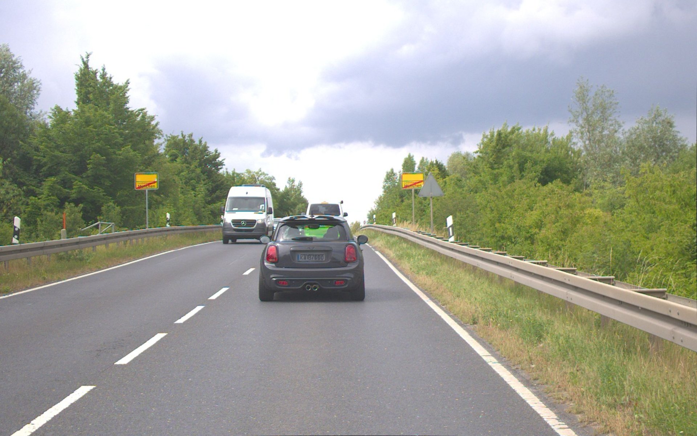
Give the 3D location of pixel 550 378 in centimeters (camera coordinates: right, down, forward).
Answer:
(179, 143, 1085)

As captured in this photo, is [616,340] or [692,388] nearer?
[692,388]

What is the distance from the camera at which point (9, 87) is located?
7198 centimetres

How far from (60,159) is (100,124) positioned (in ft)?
8.00

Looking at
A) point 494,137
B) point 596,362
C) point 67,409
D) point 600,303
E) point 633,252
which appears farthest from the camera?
point 494,137

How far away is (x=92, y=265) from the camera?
100 feet

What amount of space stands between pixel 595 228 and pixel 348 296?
24.5 feet

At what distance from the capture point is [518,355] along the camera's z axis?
40.6 ft

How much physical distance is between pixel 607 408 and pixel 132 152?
49.4 m

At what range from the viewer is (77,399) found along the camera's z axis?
32.3ft

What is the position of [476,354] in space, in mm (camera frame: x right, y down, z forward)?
(1356, 1448, 12904)

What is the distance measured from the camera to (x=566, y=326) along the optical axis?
536 inches

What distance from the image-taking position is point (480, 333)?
15.1 meters

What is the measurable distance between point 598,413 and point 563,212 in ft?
63.0

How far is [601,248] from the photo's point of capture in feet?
74.1

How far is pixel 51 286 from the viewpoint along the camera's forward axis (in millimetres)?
24666

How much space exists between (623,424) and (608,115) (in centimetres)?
4758

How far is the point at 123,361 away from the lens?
12.3 metres

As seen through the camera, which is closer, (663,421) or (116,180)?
(663,421)

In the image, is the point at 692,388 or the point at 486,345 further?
the point at 486,345

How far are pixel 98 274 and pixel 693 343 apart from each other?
2157 centimetres

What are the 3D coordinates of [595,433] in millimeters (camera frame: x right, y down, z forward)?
(1670, 1462, 8347)

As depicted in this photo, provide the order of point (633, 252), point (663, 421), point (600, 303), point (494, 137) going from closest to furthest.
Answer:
1. point (663, 421)
2. point (600, 303)
3. point (633, 252)
4. point (494, 137)
